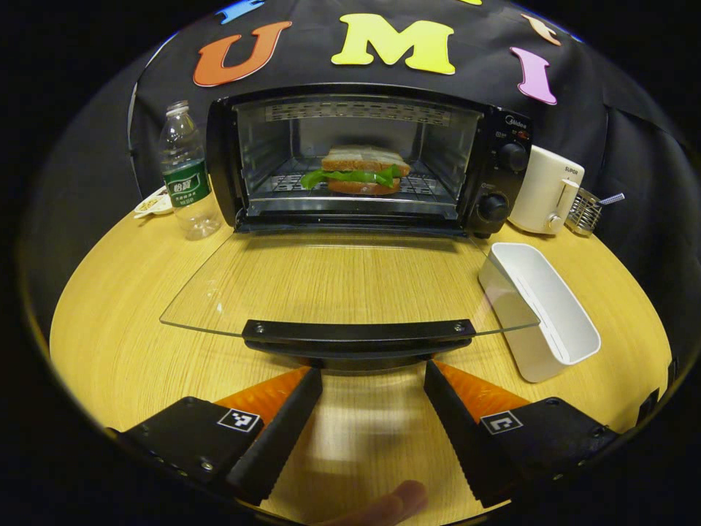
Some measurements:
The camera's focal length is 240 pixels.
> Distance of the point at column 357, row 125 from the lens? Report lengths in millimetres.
333 mm
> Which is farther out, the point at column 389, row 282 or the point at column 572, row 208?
the point at column 572, row 208
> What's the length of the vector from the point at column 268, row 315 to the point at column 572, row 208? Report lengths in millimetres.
543 mm
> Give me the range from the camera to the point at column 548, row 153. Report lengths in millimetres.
193 mm
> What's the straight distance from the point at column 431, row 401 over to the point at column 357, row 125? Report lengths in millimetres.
426 mm
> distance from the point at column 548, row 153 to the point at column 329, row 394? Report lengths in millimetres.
390 mm
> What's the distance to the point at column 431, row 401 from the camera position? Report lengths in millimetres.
115 mm
